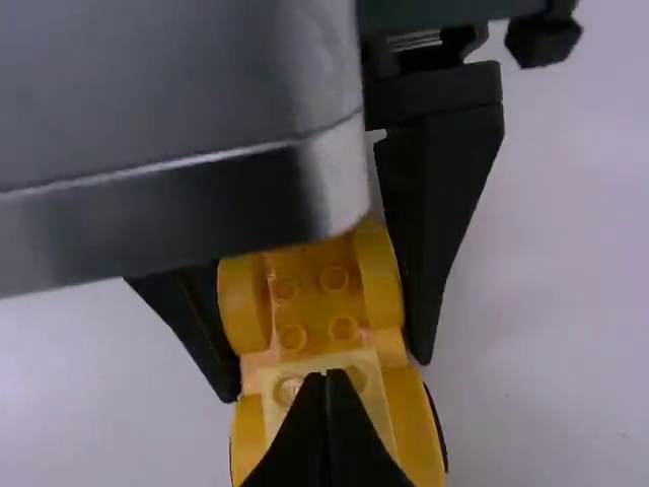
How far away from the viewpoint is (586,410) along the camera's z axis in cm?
12.3

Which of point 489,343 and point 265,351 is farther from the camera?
point 489,343

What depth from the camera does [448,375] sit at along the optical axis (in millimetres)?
131

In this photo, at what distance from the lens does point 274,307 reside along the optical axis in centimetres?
11.5

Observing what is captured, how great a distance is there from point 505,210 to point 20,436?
19.2 centimetres

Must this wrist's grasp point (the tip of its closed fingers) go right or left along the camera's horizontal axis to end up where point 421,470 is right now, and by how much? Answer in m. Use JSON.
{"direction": "right", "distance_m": 0.023}

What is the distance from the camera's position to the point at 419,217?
0.102 meters

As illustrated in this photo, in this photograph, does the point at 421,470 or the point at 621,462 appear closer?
the point at 421,470

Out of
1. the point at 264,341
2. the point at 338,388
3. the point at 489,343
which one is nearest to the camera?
the point at 338,388

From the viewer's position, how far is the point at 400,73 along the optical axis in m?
0.086

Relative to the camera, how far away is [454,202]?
9.8 centimetres

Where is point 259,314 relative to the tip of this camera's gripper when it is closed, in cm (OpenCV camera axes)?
(-1.9, -1.7, 1.3)

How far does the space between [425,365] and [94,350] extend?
12.0 cm

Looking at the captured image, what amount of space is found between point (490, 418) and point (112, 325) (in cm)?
13.7

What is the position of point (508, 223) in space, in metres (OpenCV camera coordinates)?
(0.067, -0.009, 0.146)

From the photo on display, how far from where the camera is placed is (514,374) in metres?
0.129

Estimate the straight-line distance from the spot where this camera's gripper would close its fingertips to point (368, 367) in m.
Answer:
0.014

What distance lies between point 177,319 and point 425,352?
0.073m

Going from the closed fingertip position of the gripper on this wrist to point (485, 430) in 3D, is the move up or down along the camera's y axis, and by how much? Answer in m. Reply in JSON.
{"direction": "down", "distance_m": 0.023}

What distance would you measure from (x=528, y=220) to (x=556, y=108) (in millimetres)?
52

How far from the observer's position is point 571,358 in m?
0.129

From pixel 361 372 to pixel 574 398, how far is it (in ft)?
0.246

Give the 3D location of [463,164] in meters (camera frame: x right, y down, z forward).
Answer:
(0.033, -0.020, 0.094)

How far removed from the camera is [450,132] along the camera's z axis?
0.295 ft

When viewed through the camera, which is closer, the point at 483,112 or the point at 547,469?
the point at 483,112

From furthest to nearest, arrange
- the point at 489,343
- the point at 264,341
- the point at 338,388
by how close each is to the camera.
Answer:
the point at 489,343 → the point at 264,341 → the point at 338,388

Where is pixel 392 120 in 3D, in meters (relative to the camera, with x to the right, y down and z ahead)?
(0.015, -0.028, 0.088)
